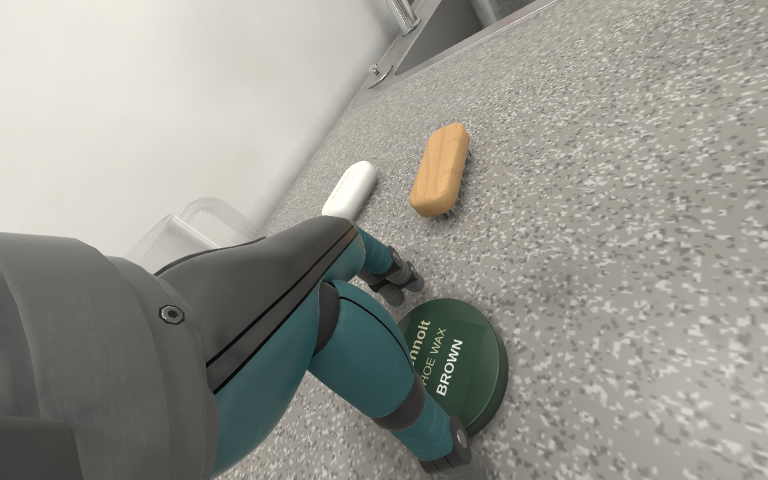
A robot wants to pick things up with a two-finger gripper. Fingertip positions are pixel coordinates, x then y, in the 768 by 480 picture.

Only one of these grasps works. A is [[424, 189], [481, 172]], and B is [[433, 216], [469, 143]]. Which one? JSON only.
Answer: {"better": "A", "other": "finger_hits_object"}

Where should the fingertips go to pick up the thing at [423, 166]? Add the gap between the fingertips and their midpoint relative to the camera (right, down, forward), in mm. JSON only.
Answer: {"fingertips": [[410, 208], [473, 223]], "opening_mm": 75, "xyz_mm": [45, -21, 253]}

